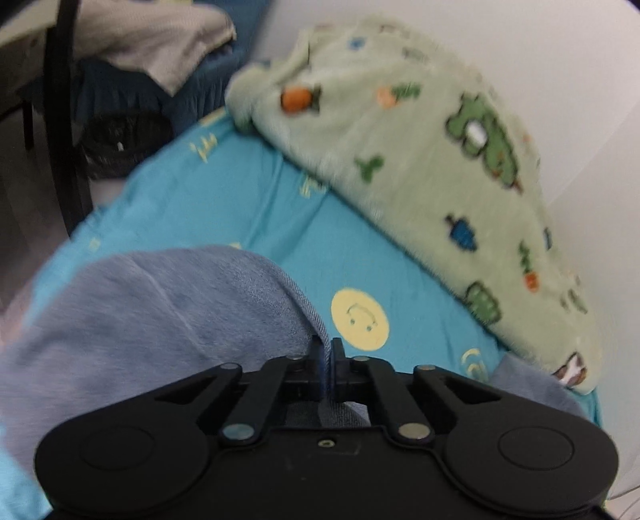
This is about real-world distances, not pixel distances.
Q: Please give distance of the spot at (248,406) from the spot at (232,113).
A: 41.0 centimeters.
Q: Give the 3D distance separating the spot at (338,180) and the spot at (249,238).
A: 14.5 centimeters.
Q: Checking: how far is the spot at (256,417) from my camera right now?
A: 6.6 centimeters.
